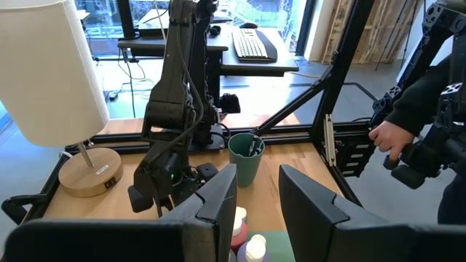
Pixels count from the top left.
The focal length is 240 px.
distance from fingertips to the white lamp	17 inches
